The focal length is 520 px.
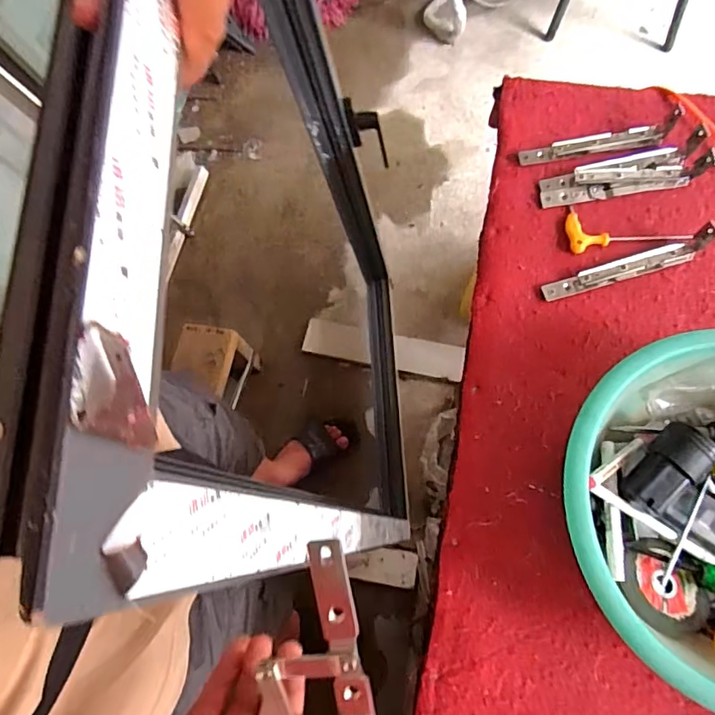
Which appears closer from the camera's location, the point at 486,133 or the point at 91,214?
the point at 91,214

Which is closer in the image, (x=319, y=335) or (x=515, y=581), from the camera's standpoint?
(x=515, y=581)

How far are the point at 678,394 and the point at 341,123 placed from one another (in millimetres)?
697

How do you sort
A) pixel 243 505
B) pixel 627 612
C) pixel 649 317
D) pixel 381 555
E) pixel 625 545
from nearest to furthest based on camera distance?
pixel 243 505
pixel 627 612
pixel 625 545
pixel 649 317
pixel 381 555

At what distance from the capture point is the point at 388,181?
167.7cm

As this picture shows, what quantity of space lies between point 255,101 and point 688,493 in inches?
74.18

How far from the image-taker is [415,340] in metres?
1.470

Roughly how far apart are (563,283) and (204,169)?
1.422 m

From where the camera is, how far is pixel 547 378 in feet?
1.915

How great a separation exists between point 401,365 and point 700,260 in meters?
0.901

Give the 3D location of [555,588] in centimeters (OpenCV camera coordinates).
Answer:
(20.0, 23.2, 51.5)

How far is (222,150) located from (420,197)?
0.692 meters

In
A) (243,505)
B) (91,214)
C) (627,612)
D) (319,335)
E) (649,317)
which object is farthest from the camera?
(319,335)

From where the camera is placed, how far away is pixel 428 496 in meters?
1.346

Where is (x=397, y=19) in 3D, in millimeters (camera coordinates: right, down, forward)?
(150, -1251, 1915)

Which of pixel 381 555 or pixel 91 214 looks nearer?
pixel 91 214

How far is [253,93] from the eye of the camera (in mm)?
1900

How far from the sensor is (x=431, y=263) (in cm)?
157.1

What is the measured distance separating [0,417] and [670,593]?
1.815 ft

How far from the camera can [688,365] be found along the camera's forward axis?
50.4 centimetres

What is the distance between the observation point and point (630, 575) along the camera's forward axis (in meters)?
0.484

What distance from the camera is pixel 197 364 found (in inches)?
50.59

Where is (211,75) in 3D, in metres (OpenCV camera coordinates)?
(-0.540, -1.042, 1.928)
